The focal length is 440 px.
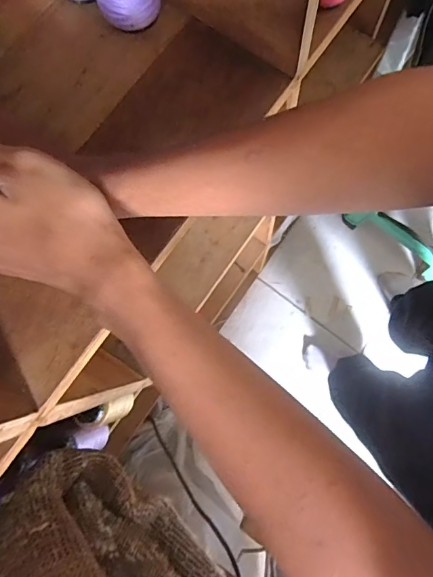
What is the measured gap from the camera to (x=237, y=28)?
341 mm

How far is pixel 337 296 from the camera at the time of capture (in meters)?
1.285

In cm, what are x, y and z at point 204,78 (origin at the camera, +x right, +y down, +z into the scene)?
(-0.9, -17.7, 35.9)

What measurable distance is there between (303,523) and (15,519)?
0.871 ft

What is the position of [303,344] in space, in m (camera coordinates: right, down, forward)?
(0.258, 0.158, 1.281)

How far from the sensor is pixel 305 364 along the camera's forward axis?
1.278 meters

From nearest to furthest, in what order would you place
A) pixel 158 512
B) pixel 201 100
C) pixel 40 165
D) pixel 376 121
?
pixel 376 121 < pixel 40 165 < pixel 201 100 < pixel 158 512

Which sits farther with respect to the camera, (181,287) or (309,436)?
(181,287)

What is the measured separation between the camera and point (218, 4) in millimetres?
328

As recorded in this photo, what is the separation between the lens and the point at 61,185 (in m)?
0.237

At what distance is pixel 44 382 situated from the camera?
333 mm

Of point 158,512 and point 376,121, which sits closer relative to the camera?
point 376,121

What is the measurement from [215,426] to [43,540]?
0.223 meters

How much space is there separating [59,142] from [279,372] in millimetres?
1052

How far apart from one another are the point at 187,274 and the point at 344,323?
30.60 inches

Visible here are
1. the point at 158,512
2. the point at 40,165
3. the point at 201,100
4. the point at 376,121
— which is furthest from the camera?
the point at 158,512

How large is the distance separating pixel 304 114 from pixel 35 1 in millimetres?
285

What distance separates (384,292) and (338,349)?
218 millimetres

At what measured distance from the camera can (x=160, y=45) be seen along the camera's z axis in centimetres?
36.7

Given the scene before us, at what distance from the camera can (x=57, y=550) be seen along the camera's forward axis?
0.358 metres

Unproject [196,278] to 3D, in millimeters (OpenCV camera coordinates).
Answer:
(-27, -17, 644)

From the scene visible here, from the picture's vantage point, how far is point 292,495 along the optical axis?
8.69 inches

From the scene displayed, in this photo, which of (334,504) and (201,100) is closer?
(334,504)
